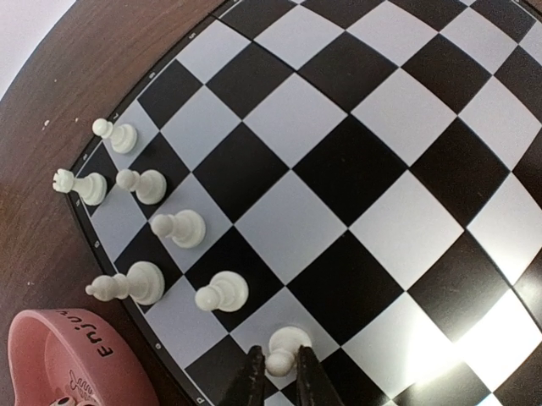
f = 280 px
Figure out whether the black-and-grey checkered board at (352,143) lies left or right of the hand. Right
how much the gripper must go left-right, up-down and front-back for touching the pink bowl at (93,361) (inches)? 3.7 inches to the left, then 1.0 inches down, then 0.1 inches forward
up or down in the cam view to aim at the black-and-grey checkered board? Up
